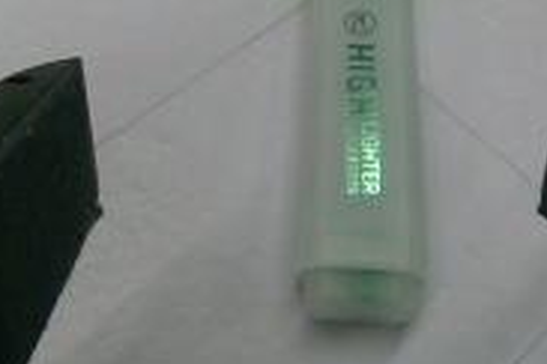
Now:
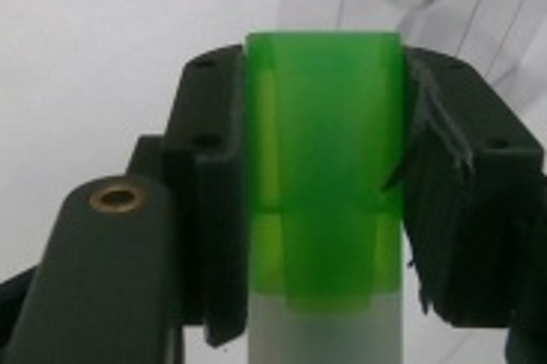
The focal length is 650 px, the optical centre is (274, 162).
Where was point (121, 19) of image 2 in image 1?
out of view
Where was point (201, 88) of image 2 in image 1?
on the gripper
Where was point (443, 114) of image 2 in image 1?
on the gripper
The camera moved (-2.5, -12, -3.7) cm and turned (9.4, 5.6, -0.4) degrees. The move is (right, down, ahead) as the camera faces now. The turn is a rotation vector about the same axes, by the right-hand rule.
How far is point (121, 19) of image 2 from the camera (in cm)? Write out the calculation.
Match in image 1: out of view, so can't triangulate
Depth by eye ≈ 33.4 cm
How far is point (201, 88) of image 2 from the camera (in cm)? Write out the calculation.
Match in image 1: it moves with the camera, so can't triangulate
Depth by eye ≈ 9.9 cm
